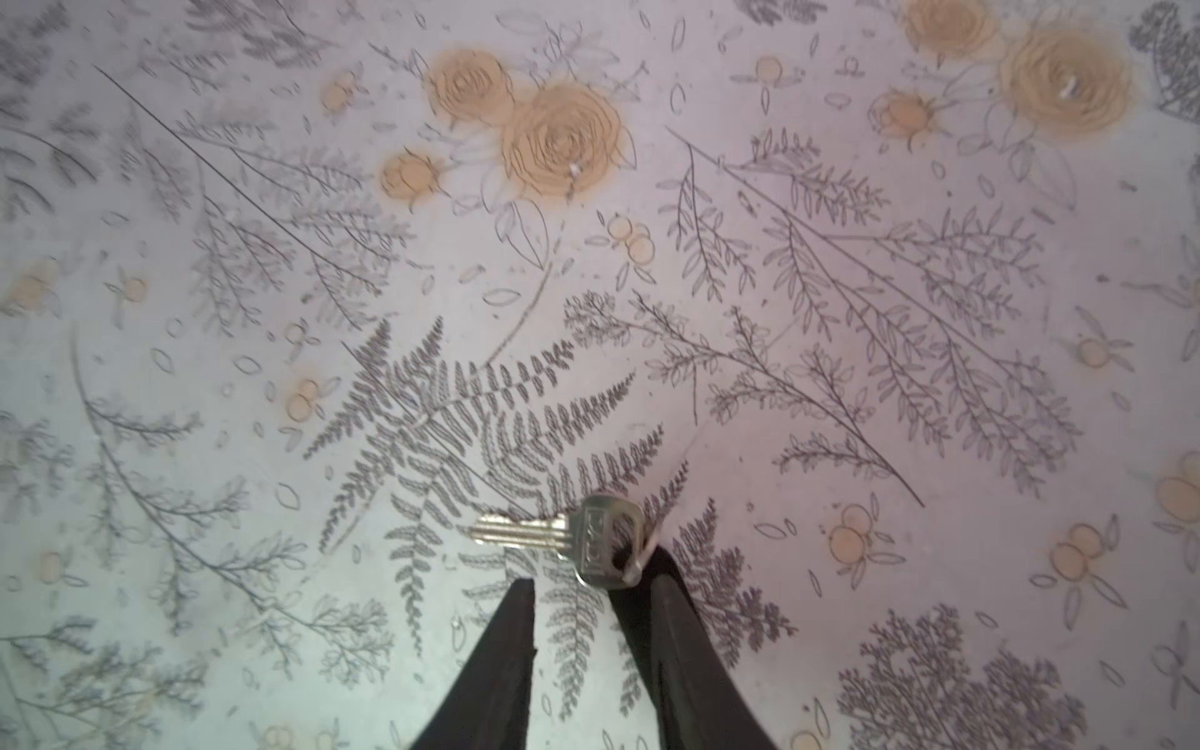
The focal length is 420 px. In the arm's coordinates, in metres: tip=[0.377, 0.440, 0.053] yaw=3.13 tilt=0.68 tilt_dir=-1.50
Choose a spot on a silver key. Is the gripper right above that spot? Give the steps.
Silver key: pixel (577, 535)
Going straight down, the gripper lands at: (595, 571)
Error right in the image ~ -0.005 m
Error up in the image ~ 0.009 m
Image right, in the arm's axes = (cos(yaw), sin(yaw)) = (cos(3.13), sin(3.13)) = (-1.000, 0.012)
Image up, in the arm's axes = (-sin(yaw), cos(yaw)) = (-0.012, -1.000)
Move = error right * image right + error up * image up = -0.005 * (-1.000, 0.012) + 0.009 * (-0.012, -1.000) = (0.005, -0.009) m
New position = tip + move = (0.377, 0.440) + (0.005, -0.009) = (0.382, 0.431) m
Length of the move = sqrt(0.005**2 + (-0.009)**2) = 0.010 m
Lined up (within 0.02 m)? 0.010 < 0.02, so yes
